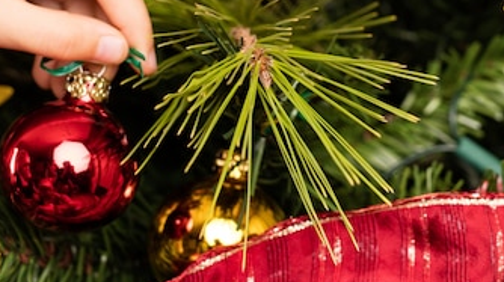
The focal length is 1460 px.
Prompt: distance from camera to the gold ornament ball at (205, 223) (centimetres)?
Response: 66.8 cm

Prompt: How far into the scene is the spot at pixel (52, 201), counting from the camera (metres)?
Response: 0.639 m

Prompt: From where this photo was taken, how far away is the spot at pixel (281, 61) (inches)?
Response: 24.7 in

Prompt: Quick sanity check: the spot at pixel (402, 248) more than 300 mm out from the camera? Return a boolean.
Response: True

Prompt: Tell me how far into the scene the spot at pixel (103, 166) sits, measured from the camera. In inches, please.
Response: 25.1 in

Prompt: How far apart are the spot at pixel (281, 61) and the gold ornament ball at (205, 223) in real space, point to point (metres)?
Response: 0.093 m

